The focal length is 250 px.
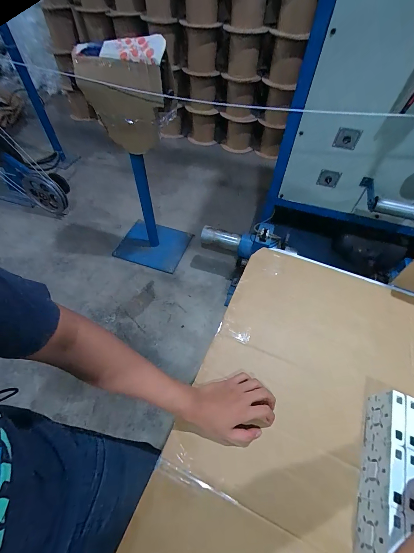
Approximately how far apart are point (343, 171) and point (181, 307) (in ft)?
3.493

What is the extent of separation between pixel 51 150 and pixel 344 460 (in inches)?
105.63

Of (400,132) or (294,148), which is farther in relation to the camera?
(294,148)

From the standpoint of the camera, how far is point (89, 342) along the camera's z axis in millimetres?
388

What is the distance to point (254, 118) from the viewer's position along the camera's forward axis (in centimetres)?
223.7

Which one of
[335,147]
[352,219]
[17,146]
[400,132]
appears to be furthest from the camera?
[17,146]

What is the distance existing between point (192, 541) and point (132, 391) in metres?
0.251

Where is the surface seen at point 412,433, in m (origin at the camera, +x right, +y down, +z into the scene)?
(0.341, 0.260, 0.414)

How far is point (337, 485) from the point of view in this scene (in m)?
0.443

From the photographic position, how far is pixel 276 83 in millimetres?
2040

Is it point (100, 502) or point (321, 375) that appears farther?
point (321, 375)

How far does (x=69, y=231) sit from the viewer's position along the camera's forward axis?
1756 mm

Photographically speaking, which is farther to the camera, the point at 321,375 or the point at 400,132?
the point at 400,132

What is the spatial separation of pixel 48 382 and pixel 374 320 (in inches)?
54.38

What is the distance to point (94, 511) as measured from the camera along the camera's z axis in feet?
1.399

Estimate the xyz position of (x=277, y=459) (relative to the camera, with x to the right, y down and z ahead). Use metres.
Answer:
(0.129, 0.336, 0.457)

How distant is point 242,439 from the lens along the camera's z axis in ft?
1.507

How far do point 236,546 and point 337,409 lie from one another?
29.6cm

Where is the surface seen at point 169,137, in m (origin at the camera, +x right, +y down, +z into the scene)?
(-0.375, -1.392, 2.500)

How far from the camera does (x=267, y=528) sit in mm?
409

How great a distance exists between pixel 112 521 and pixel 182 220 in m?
1.837

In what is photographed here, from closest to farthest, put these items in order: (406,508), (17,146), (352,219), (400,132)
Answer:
(406,508) < (400,132) < (352,219) < (17,146)

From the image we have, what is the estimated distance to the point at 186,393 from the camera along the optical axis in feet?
1.511
